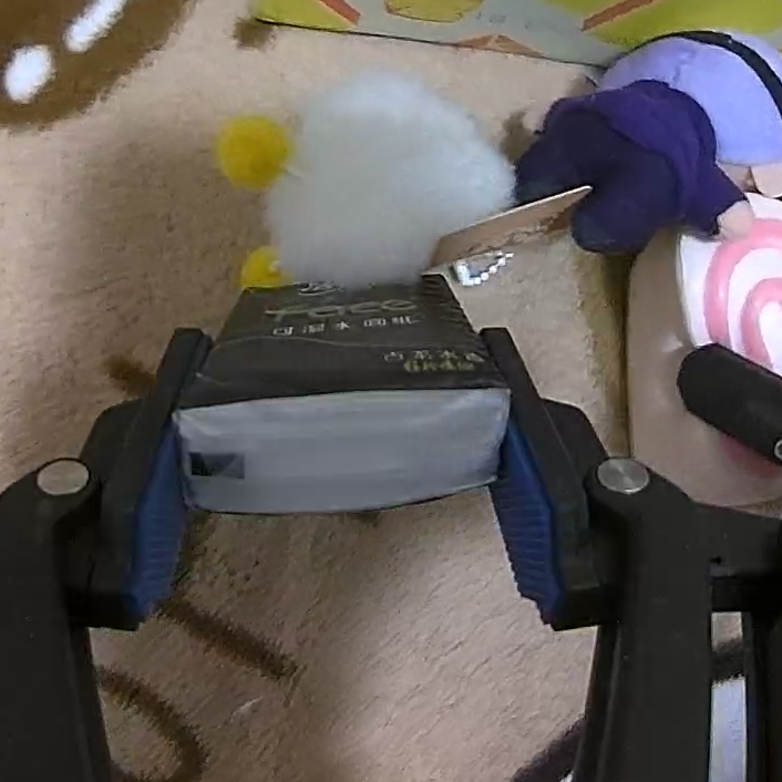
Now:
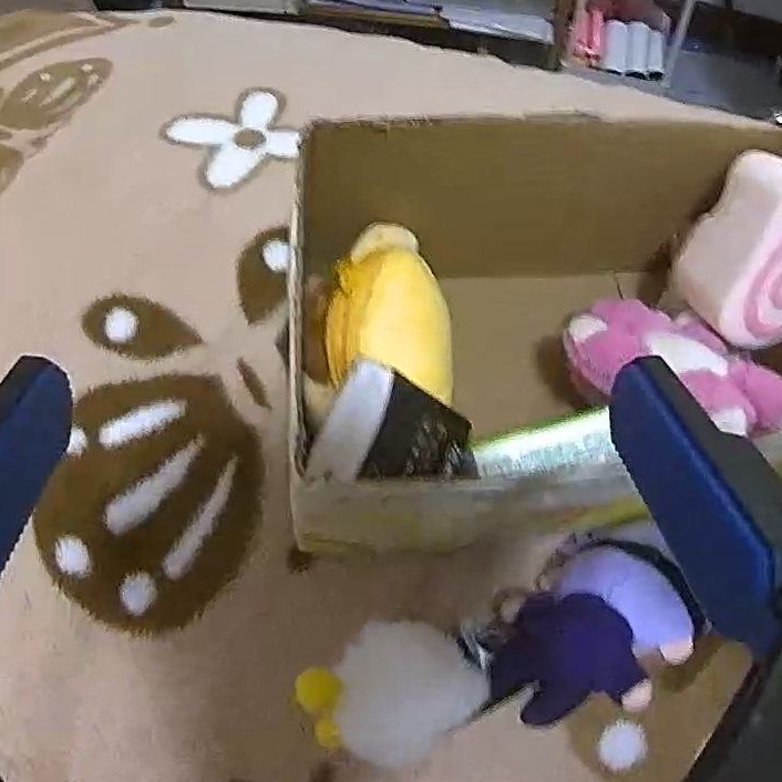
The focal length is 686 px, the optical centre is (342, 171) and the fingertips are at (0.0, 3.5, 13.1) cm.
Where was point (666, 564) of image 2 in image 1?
[750, 54]
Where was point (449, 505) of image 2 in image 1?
out of view
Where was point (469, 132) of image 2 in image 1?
out of view
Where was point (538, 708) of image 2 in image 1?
[594, 226]
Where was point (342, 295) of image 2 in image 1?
out of view
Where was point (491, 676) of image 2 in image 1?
[515, 176]
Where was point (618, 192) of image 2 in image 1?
out of view
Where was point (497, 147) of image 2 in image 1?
out of view
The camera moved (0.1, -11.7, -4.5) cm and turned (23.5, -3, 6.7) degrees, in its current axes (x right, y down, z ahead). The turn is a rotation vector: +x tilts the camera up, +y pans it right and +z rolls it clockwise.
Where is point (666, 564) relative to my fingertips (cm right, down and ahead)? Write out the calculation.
Match in image 1: (750, 54)
Lens distortion: too large to triangulate
Depth by eye ~ 19.6 cm
Right of the camera ~ 11.6 cm
Down from the camera ~ 14.1 cm
Offset = (right, down, depth) - fingertips = (11.6, 14.1, 19.6) - (0.0, 3.5, 13.1) = (11.6, 10.6, 6.5) cm
If I closed now, would that point be between the fingertips? no
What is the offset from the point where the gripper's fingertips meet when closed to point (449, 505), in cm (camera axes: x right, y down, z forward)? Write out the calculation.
Match in image 1: out of view, so can't triangulate
Depth by eye ~ 18.7 cm
Right of the camera ~ 3.2 cm
Down from the camera ~ 10.0 cm
Offset = (right, down, depth) - fingertips = (3.2, 10.0, 18.7) - (0.0, 3.5, 13.1) = (3.2, 6.5, 5.6) cm
If I closed now, would that point be between the fingertips? no
